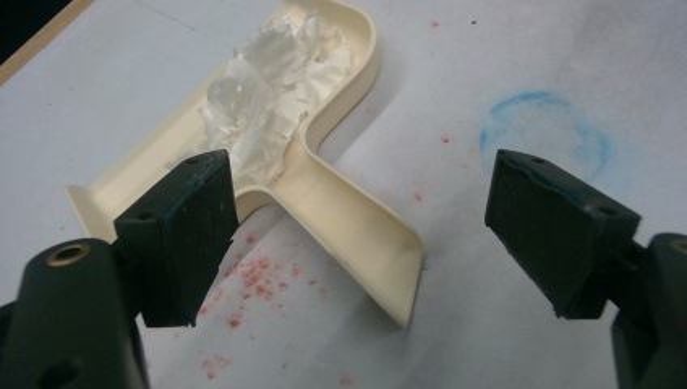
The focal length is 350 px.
Can you tell how far pixel (363, 46) is from the camera? Use cm. No need to be exact. Digits only. 19
What is the true 3D distance from pixel (520, 350) to pixel (213, 240)? Use cm. No need to be exact. Digits only. 10
the camera and pixel (520, 350) more than 5 centimetres apart? True or false? True.
Report the depth value at pixel (213, 240). Use cm. No need to be exact. Digits only. 9
